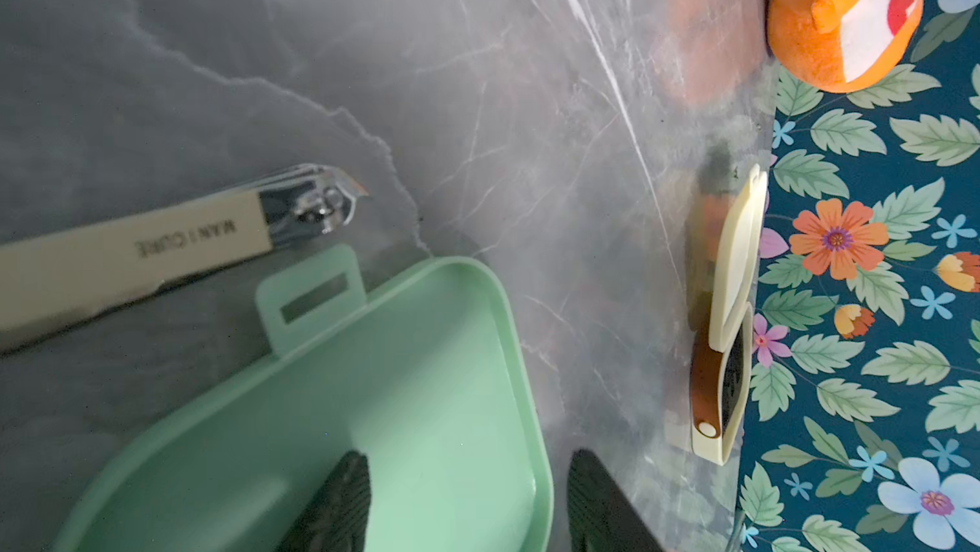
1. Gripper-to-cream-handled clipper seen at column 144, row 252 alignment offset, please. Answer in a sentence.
Before approaching the cream-handled clipper seen at column 144, row 252, the arm must first move 2.1 inches to the left and 2.1 inches up.
